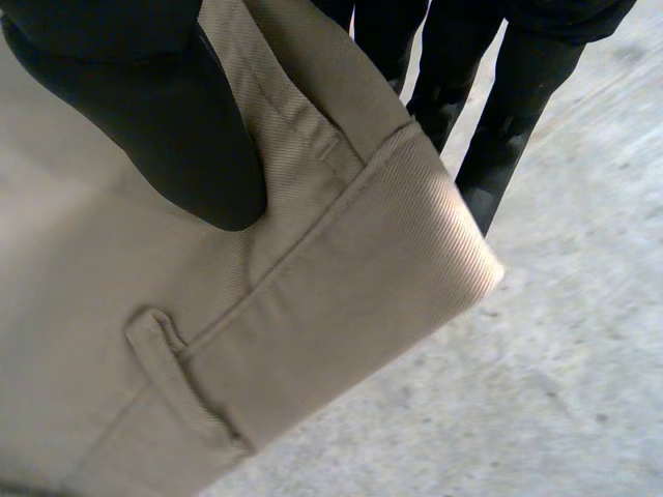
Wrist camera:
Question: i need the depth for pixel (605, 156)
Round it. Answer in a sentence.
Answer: From the viewpoint of this photo, pixel (605, 156) is 0.65 m away.

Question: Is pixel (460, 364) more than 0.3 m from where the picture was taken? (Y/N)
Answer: Y

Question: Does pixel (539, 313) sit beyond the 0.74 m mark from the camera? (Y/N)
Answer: N

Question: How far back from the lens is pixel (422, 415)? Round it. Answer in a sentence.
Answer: The scene depth at pixel (422, 415) is 0.58 m.

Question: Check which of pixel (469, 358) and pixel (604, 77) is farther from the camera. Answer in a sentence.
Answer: As for pixel (469, 358) and pixel (604, 77), the farther away is pixel (604, 77).

